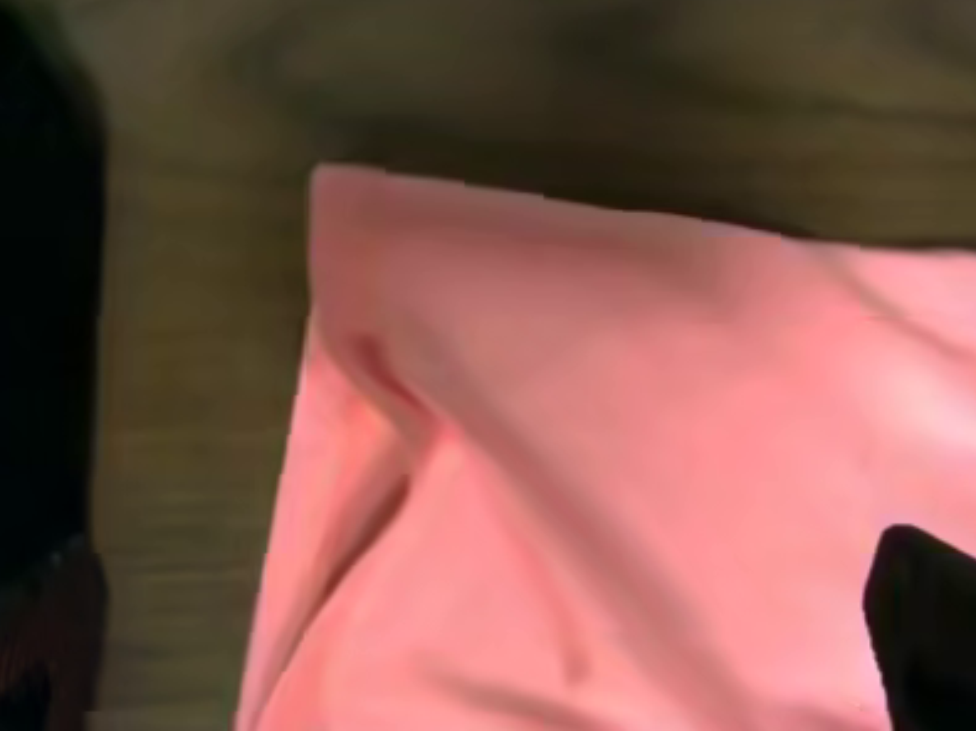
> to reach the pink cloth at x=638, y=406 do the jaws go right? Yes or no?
Yes.
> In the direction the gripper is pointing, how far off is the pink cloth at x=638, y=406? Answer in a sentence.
The fingertips would come level with the pink cloth at x=638, y=406 after a forward move of 109 mm.
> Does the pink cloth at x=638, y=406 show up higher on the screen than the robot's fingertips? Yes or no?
Yes.
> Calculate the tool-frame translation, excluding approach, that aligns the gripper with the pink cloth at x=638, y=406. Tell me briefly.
Go 45 mm to the right and 51 mm down.
